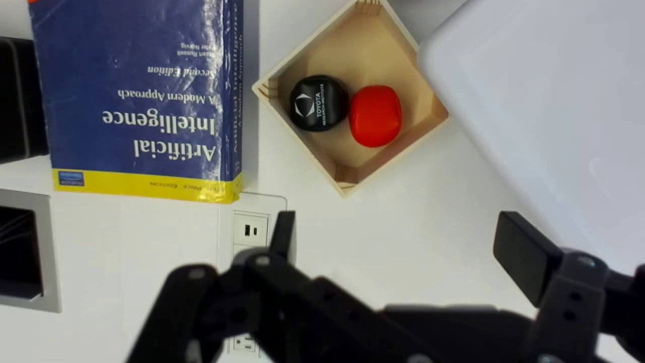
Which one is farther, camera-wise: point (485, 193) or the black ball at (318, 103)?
point (485, 193)
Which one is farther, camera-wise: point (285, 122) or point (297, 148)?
point (297, 148)
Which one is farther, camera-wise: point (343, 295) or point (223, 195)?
point (223, 195)
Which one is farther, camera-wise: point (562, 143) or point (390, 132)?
point (390, 132)
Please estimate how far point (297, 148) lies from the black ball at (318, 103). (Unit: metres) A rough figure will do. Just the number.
0.08
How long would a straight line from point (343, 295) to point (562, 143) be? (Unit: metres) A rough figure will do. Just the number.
0.24
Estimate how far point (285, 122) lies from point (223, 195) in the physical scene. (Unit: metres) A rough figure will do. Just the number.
0.10
